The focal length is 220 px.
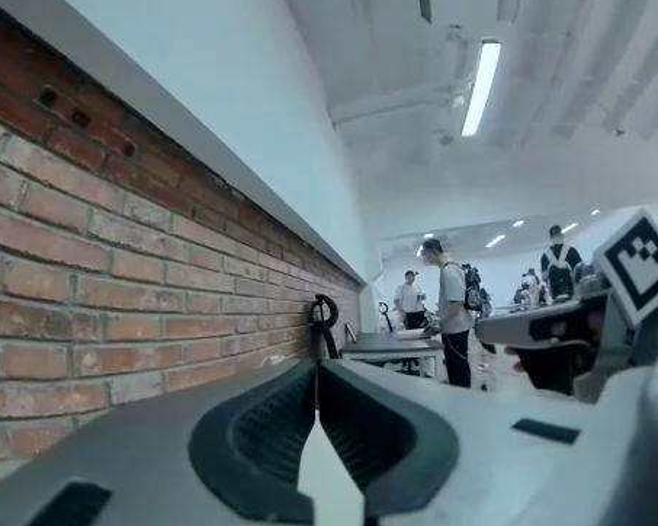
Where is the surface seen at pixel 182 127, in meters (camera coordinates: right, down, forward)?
(-0.305, -0.283, 0.347)

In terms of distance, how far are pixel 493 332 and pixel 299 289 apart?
3.254 ft

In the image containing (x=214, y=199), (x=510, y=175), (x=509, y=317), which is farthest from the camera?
(x=510, y=175)

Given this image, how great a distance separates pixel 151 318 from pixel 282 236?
2.263 ft

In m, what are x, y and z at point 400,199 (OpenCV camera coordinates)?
(1.134, -0.988, 3.283)

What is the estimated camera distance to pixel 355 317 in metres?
2.65

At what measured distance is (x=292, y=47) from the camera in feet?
3.24

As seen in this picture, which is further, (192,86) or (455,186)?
(455,186)

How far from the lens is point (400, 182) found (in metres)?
3.31

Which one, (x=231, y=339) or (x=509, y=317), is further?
(x=231, y=339)

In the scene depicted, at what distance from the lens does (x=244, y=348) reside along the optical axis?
24.75 inches

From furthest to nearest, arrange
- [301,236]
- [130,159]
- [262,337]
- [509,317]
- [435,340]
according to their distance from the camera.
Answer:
[435,340]
[301,236]
[262,337]
[130,159]
[509,317]

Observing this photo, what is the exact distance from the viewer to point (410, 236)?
3.25 metres

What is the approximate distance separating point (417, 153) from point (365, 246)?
65.65 inches

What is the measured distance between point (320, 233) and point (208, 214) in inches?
24.32

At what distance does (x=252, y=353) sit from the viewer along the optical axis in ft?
2.17

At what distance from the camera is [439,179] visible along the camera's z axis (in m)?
3.14

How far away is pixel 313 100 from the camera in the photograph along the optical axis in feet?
4.27

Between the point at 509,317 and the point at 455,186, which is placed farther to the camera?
the point at 455,186

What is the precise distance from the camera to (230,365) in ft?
1.82

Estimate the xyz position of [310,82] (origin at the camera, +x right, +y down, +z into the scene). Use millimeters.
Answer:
(-119, -1325, 1289)

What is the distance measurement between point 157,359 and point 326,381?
17.49 inches

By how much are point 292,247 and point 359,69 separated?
76.98 inches
